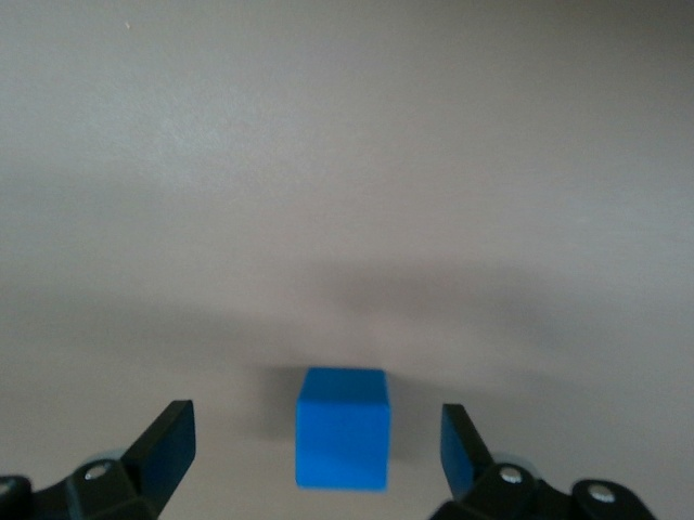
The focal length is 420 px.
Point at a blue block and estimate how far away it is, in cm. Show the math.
Pixel: (342, 429)
Edge pixels: (340, 488), (345, 368)
Size in the image = sqrt((345 - 340)**2 + (488 - 368)**2) = 120 px
True size ~ 6.6 cm
Distance = focal length * true size / size in the image = 420 * 6.6 / 120 = 23.1 cm
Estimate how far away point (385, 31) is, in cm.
23.9
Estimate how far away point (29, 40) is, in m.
0.243
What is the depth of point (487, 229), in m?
0.251
